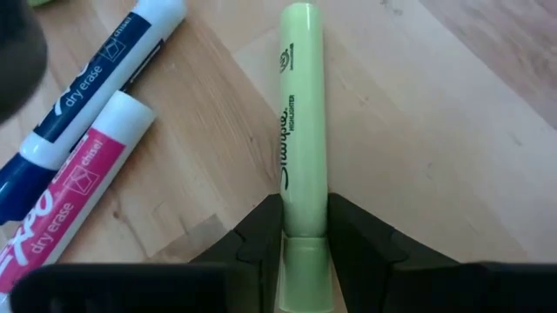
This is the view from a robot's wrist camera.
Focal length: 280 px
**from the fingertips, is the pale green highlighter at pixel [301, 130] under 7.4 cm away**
yes

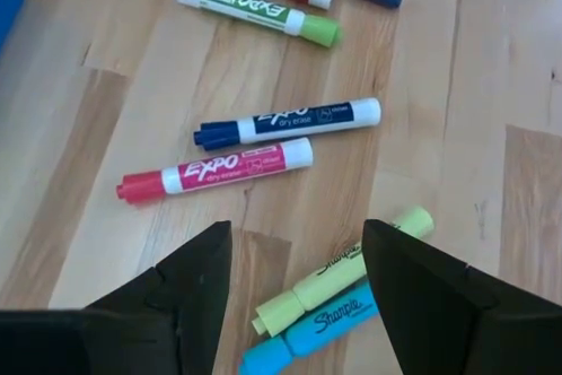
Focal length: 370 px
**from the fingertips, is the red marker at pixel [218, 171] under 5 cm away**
no

